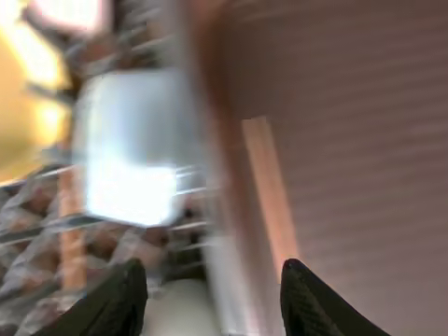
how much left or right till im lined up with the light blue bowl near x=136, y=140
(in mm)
41 millimeters left
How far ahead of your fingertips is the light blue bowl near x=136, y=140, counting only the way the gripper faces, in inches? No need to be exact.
4 inches
